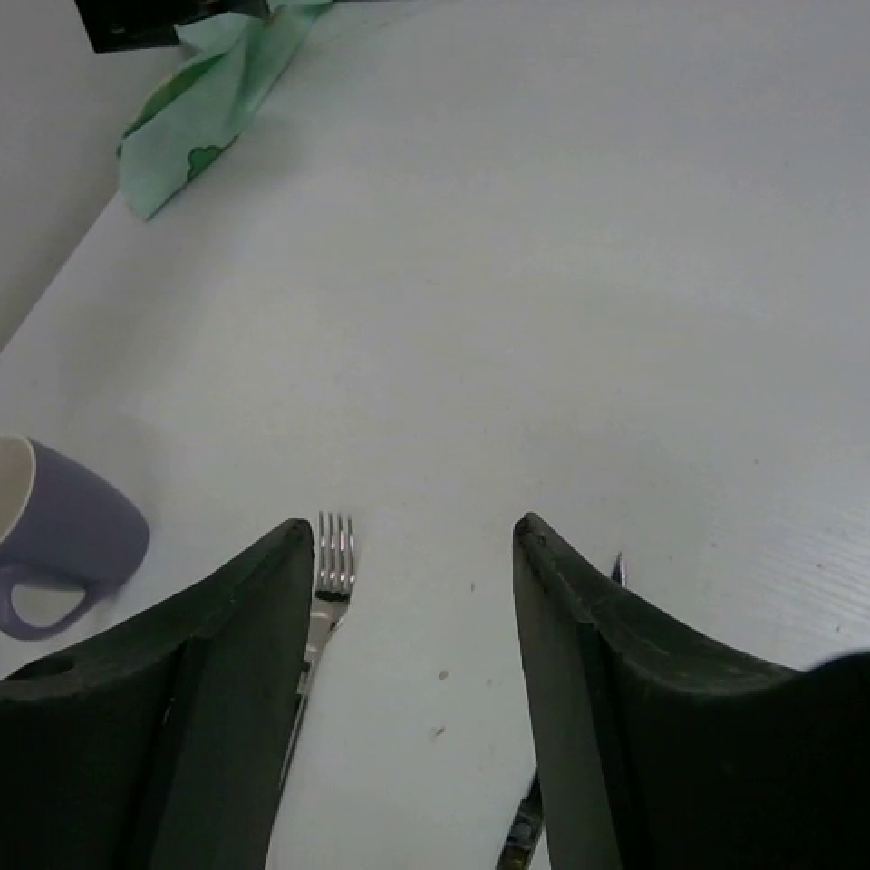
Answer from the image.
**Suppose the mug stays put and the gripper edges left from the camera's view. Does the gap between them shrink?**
Yes.

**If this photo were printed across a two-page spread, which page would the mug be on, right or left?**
Left.

